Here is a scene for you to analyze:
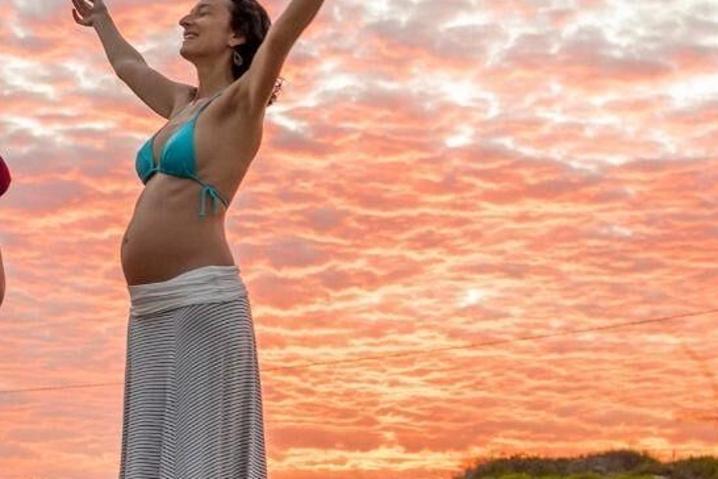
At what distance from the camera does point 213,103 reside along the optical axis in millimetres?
6922

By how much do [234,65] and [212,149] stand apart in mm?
646

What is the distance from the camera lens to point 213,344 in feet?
22.1

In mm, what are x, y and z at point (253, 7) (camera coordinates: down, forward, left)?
(-1135, 7309, 518)

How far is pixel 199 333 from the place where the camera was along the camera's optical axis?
675 centimetres

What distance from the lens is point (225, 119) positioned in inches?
269

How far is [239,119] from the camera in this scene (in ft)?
22.3

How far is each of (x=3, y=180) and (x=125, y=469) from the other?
4.68ft

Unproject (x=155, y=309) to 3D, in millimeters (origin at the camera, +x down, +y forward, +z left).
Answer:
(316, 6811, 918)

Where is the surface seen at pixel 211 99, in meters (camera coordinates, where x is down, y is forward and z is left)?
(-0.66, 7.06, 0.70)

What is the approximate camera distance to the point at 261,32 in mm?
7306

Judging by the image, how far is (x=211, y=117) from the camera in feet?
22.6

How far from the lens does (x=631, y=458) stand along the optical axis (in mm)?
20171

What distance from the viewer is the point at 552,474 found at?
1915 cm

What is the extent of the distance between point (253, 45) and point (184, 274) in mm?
1238

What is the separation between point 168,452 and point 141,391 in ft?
1.02

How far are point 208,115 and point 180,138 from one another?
0.17 meters

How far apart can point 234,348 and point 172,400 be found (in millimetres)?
363
